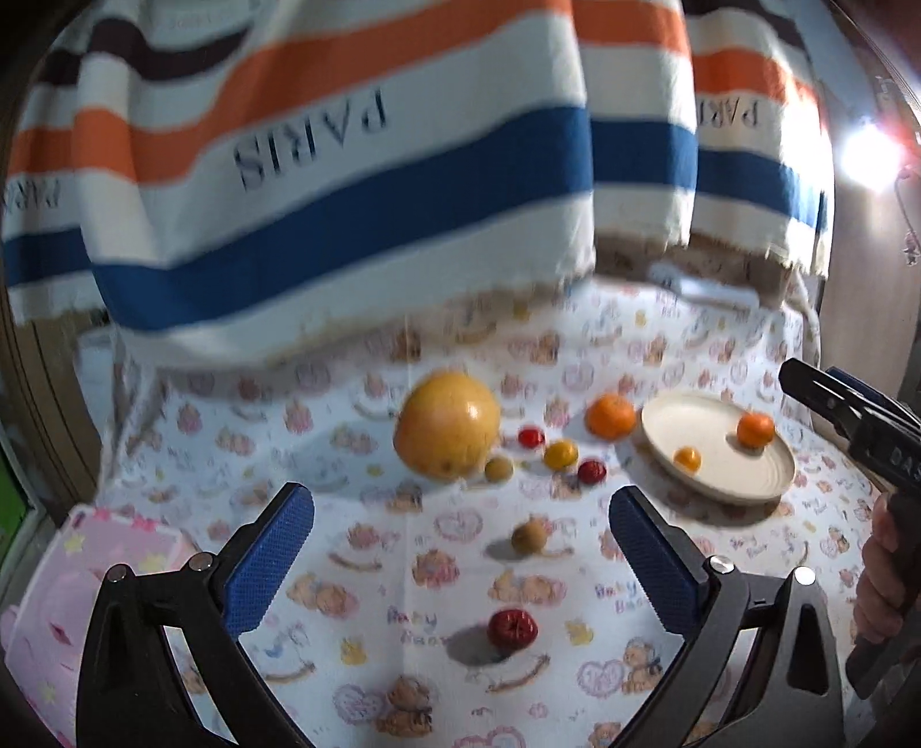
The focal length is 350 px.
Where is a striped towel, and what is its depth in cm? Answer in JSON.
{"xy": [260, 180], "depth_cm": 19.7}
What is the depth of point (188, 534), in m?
0.21
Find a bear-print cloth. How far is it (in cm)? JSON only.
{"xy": [369, 642], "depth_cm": 15.8}
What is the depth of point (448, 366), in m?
0.33
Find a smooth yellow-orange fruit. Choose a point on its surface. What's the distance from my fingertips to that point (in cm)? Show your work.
Where the fingertips would meet: pixel (457, 476), depth ≈ 13.1 cm
Smooth yellow-orange fruit: pixel (446, 435), depth ≈ 24.4 cm
Ahead = object depth - fingertip depth = 24.4 - 13.1 = 11.3 cm
Right of the fingertips ≈ -0.8 cm
Down from the fingertips ≈ 0.1 cm
Total distance = sqrt(ahead^2 + right^2 + down^2) = sqrt(11.3^2 + (-0.8)^2 + 0.1^2) = 11.3 cm
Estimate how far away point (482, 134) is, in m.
0.19
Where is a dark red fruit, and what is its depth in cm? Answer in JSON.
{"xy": [513, 629], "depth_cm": 15.1}
